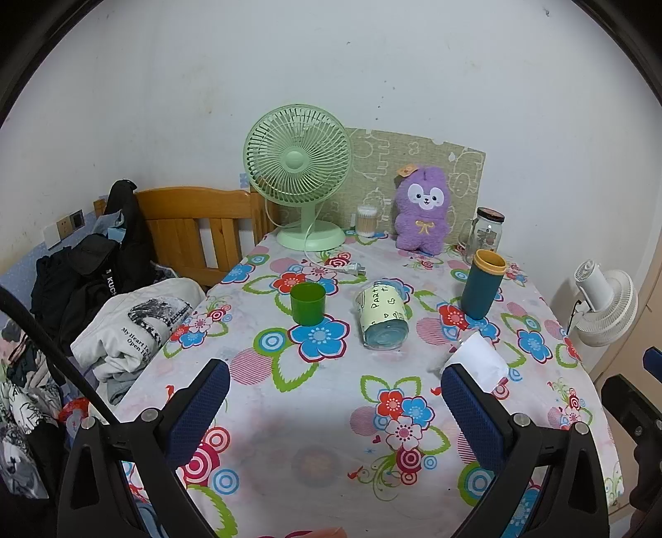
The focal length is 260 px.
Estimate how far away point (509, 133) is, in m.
0.473
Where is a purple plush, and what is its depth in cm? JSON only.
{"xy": [422, 209], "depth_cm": 56.0}
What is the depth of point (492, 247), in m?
0.527
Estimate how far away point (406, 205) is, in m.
0.580
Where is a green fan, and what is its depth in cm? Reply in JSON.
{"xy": [299, 174], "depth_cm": 45.1}
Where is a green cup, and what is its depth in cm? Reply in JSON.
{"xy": [307, 303], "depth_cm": 35.2}
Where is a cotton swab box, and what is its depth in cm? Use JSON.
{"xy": [366, 221], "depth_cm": 65.2}
